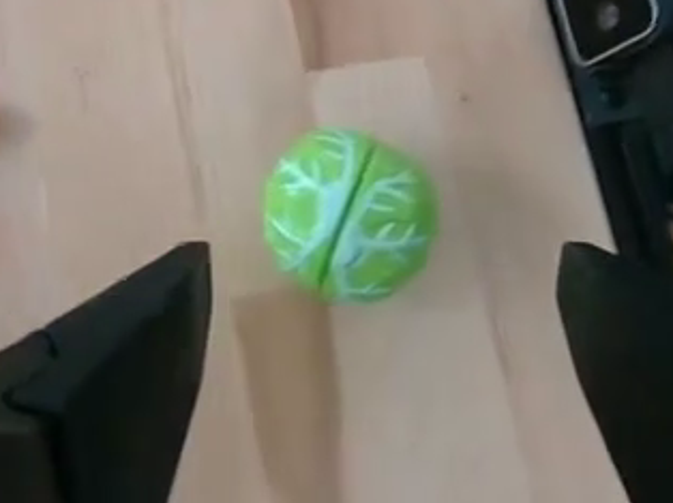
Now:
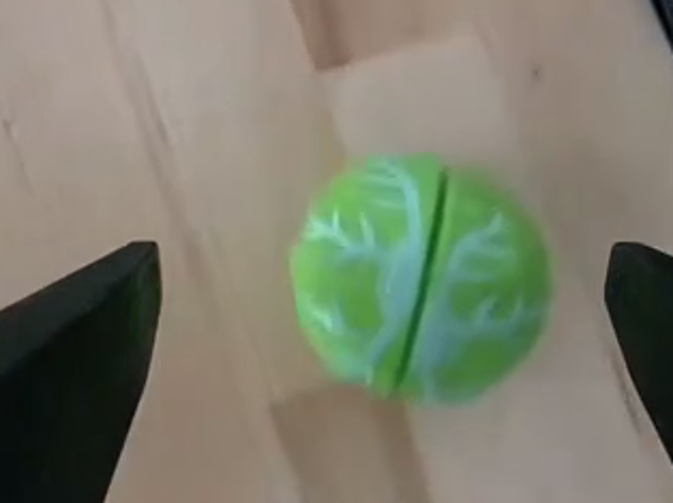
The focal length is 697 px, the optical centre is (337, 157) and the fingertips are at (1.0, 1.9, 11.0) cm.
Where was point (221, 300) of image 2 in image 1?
[211, 215]
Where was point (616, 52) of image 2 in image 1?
[528, 90]
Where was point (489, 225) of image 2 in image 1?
[397, 176]
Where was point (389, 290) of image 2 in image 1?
[322, 210]
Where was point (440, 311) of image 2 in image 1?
[354, 229]
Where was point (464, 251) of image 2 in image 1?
[376, 190]
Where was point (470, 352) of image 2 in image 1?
[372, 260]
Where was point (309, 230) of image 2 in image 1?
[279, 167]
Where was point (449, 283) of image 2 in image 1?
[362, 211]
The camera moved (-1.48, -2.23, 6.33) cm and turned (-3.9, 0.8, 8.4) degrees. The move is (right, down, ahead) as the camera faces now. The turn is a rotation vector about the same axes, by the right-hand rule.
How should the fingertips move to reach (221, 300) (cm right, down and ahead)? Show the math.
Same point in image 1: (211, 215)
Lens distortion: small
With the camera's turn undone = (211, 215) rotated by (3.9, -0.8, -8.4) degrees = (208, 186)
Parallax in y = 186 - 300 = -114 px
Pixels from centre = 186 - 157 = 29 px
Depth = (focal length * move down - pixels from centre * move ahead) / parallax = (697 * (-2.23) - 29 * 6.33) / (-114) = (-1554.31 - 183.57) / (-114) = -1737.88 / (-114) = 15.2 cm
Right of the camera = (x - centre x) * depth / focal length = (221 - 337) * 15.2 / 697 = -2.5 cm
Down from the camera = (y - centre y) * depth / focal length = (300 - 157) * 15.2 / 697 = 3.1 cm
Offset = (right, down, depth) - fingertips = (-2.5, 3.1, 15.2) - (1.0, 1.9, 11.0) = (-3.5, 1.2, 4.2) cm
Between the fingers? no
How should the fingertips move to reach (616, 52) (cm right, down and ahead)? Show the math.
Same point in image 1: (528, 90)
Lens distortion: small
With the camera's turn undone = (528, 90) rotated by (3.9, -0.8, -8.4) degrees = (504, 15)
Parallax in x = 504 - 616 = -112 px
Pixels from centre = 504 - 337 = 167 px
Depth = (focal length * move right - pixels from centre * move ahead) / parallax = (697 * (-1.48) - 167 * 6.33) / (-112) = (-1031.56 - 1057.11) / (-112) = -2088.67 / (-112) = 18.6 cm
Right of the camera = (x - centre x) * depth / focal length = (616 - 337) * 18.6 / 697 = 7.4 cm
Down from the camera = (y - centre y) * depth / focal length = (52 - 157) * 18.6 / 697 = -2.8 cm
Offset = (right, down, depth) - fingertips = (7.4, -2.8, 18.6) - (1.0, 1.9, 11.0) = (6.4, -4.7, 7.6) cm
Between the fingers? no
